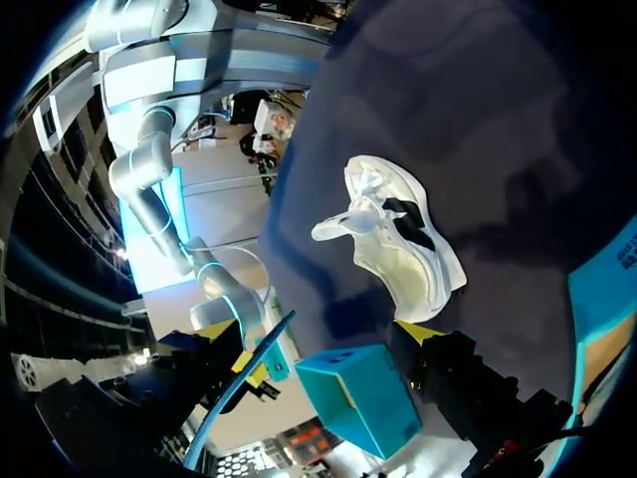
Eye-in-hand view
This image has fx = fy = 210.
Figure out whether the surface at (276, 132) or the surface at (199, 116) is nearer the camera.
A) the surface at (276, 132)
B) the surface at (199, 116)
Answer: B
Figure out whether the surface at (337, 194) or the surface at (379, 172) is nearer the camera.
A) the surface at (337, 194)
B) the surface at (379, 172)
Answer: B
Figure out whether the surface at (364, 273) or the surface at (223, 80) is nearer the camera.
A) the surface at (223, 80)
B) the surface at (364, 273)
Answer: B
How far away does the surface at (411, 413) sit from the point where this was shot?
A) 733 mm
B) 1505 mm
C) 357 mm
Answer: C
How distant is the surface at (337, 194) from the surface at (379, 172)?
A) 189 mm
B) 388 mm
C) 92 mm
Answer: A
